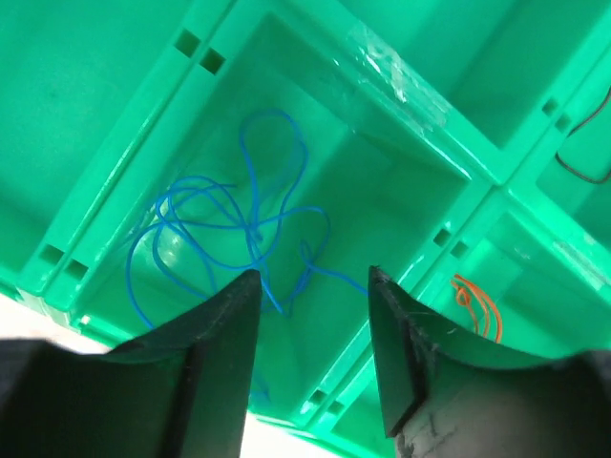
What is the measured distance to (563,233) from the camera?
0.517ft

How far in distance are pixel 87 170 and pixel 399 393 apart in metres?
0.122

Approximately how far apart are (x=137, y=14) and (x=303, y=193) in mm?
123

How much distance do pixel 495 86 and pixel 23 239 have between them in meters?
0.241

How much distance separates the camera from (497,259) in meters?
0.249

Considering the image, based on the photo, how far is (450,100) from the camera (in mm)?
207

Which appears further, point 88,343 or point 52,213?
point 88,343

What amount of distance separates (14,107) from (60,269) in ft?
0.356

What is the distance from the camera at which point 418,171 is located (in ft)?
0.621

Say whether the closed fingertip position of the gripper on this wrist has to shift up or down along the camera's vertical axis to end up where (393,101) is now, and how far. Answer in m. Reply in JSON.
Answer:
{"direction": "up", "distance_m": 0.065}

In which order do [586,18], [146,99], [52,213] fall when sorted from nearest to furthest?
[146,99] → [586,18] → [52,213]

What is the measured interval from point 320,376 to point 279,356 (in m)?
0.049

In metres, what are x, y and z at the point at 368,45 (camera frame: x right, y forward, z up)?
(0.020, 0.124, 0.062)

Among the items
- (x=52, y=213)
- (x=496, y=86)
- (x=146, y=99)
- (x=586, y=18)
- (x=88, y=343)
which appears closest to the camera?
(x=146, y=99)

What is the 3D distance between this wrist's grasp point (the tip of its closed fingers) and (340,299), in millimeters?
42

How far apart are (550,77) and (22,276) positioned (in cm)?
21.2

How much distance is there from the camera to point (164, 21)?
185 mm

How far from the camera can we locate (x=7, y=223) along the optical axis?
0.610 ft

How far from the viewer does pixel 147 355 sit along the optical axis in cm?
6.4

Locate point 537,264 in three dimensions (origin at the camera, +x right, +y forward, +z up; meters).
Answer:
(0.129, 0.211, -0.020)

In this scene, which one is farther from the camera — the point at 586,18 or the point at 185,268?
the point at 185,268

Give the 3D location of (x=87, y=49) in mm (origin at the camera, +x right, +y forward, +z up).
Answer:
(-111, 183, 90)

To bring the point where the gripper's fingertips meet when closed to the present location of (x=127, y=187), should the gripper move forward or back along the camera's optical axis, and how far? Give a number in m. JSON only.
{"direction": "back", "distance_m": 0.019}

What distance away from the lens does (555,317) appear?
21.8cm

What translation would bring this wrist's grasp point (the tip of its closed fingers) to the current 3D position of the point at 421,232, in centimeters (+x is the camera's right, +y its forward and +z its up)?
(4.7, 1.1, 1.8)

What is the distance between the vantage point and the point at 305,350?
0.609 feet

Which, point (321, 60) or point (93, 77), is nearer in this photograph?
point (321, 60)
